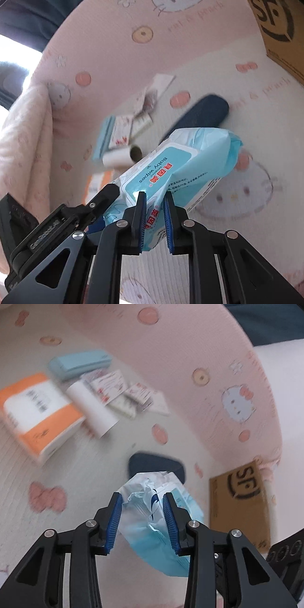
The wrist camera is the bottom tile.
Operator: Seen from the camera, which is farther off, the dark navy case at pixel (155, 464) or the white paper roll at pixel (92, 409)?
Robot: the dark navy case
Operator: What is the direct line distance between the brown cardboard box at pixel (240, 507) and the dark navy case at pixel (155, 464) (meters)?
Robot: approx. 0.308 meters
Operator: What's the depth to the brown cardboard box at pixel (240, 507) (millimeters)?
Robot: approx. 354 millimeters
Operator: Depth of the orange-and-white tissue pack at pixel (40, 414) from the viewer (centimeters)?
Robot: approx. 12.1 centimeters
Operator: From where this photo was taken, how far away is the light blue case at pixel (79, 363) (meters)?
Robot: approx. 0.216 meters
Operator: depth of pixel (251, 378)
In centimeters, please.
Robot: approx. 39.0 centimeters
